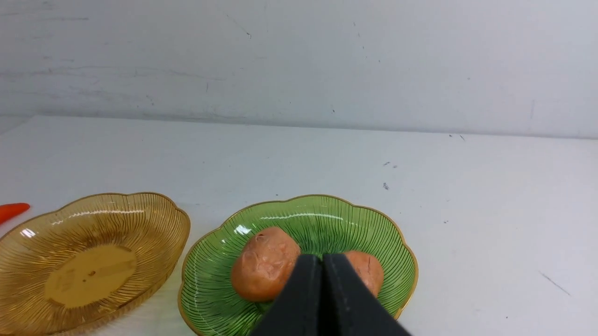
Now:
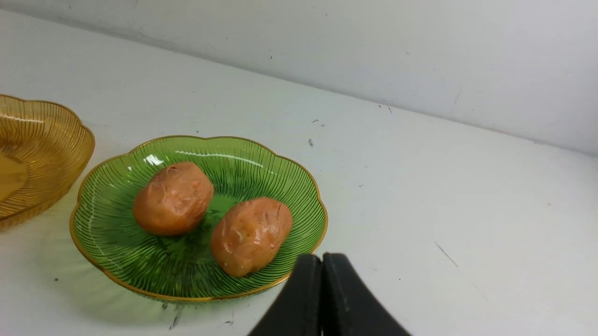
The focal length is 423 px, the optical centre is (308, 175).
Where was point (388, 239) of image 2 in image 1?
[486, 274]
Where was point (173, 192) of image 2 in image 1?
[264, 258]
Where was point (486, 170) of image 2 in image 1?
[582, 183]
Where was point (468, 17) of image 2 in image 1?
[524, 31]
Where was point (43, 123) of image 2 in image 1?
[144, 212]
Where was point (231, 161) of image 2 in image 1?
[312, 219]
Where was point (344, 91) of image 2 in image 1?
[410, 128]
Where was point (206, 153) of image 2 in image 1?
[288, 214]
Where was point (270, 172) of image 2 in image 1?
[350, 224]
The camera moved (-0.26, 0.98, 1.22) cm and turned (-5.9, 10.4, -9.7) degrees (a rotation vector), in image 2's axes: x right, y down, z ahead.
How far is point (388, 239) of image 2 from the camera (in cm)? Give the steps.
Match in image 1: (486, 274)
Lens distortion: small
Corrected for the turn = (486, 274) rotated by (5.9, -10.4, 9.7) degrees = (385, 245)
Shift in y = 245 - 239 = 6 px, too small to triangulate
Depth ~ 49.6 cm
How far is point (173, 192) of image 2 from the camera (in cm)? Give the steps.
Match in image 1: (264, 258)
Lens distortion: small
Corrected for the turn = (264, 258) rotated by (5.9, -10.4, 9.7) degrees = (175, 201)
Shift in y = 201 - 192 = 9 px, too small to triangulate
Depth ~ 40.9 cm
